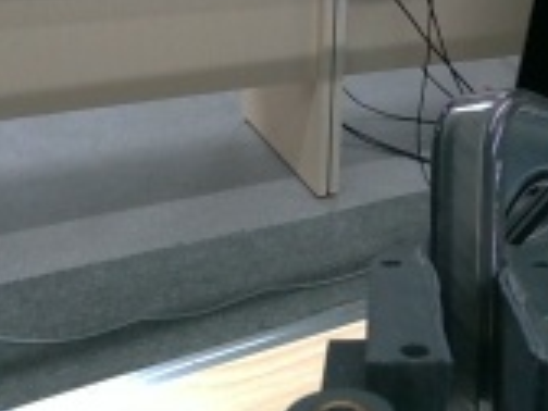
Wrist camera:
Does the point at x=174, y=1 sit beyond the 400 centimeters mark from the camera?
No
